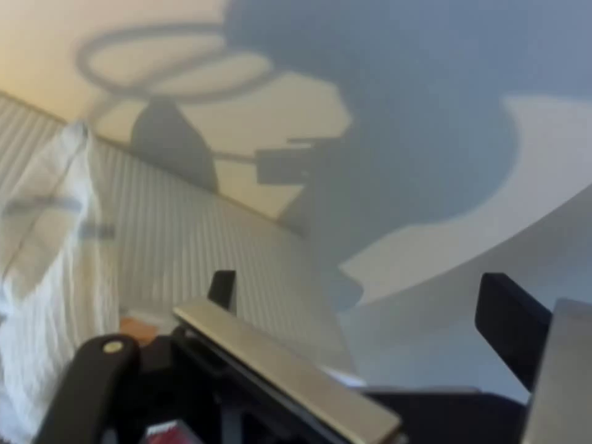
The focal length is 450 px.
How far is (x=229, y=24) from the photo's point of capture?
291 mm

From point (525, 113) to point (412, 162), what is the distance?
0.096 meters

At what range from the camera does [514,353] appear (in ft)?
0.468

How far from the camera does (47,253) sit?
0.647 feet

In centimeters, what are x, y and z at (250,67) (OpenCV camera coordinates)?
(-3.2, -10.7, 31.2)

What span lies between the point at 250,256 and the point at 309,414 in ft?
0.831

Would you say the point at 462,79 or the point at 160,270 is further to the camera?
the point at 462,79

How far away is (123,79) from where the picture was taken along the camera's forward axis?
11.82 inches

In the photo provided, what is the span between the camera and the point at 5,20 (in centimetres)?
26.4

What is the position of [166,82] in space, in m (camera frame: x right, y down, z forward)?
(-0.089, -0.096, 0.307)

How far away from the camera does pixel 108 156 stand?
0.313 m

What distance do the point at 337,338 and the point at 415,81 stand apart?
7.77 inches

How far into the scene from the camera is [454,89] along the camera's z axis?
35.4 centimetres

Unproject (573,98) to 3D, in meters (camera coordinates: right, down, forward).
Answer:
(0.224, -0.100, 0.378)

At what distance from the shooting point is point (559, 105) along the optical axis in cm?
38.0

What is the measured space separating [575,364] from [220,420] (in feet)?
0.250

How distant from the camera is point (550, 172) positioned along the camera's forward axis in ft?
1.409

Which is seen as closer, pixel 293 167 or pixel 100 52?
pixel 100 52

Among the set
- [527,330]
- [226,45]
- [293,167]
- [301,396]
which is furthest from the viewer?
[293,167]

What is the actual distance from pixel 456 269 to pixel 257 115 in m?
0.299

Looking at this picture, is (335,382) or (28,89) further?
(28,89)

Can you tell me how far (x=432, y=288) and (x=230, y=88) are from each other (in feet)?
1.093

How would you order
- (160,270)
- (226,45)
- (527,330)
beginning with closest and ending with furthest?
(527,330), (160,270), (226,45)
